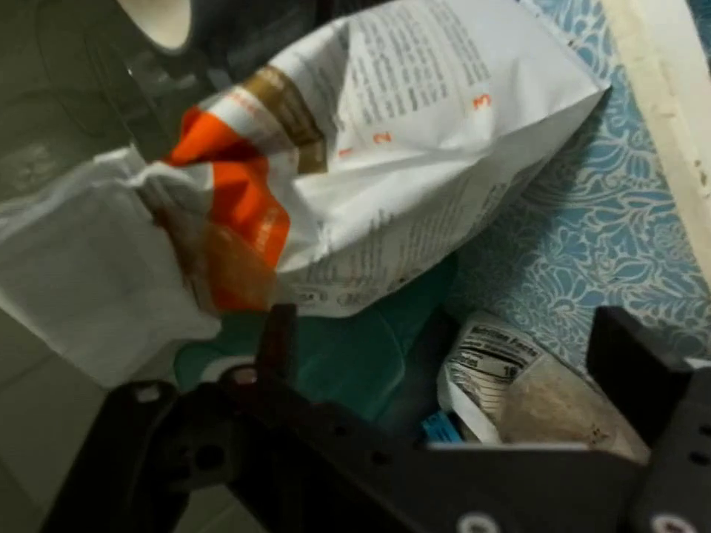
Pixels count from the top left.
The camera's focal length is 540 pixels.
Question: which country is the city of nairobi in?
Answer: kenya

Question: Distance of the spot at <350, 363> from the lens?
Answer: 8.9 in

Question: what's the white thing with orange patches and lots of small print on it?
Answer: it's a crinkly printed bag or package.

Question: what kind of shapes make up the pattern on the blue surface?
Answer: curly, leafy swirls

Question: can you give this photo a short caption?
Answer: gripper hovering over a cluttered pile of packaging

